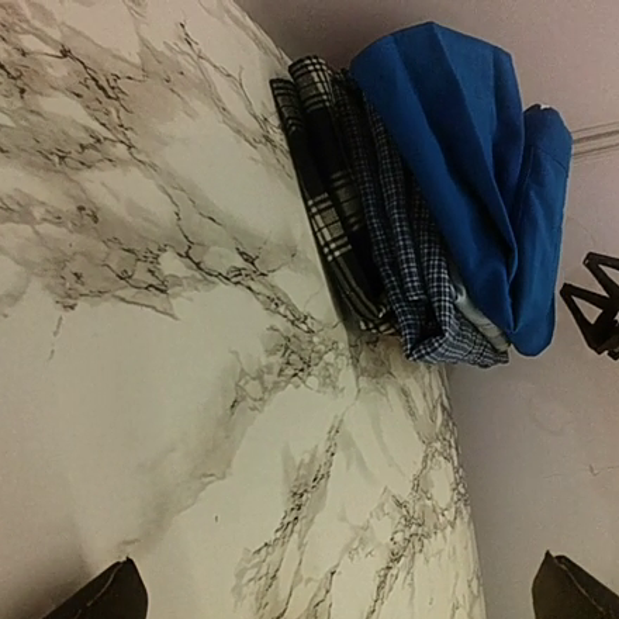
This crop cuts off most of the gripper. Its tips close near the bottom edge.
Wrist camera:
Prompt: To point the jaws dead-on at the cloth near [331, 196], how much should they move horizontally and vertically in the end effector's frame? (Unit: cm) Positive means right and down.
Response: [-0.4, -5.3]

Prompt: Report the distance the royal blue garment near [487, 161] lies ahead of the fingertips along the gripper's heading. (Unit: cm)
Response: 21.6

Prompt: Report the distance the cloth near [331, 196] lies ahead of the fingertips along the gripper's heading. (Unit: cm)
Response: 24.1

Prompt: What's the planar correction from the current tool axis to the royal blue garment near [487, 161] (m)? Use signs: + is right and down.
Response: [0.088, -0.080]

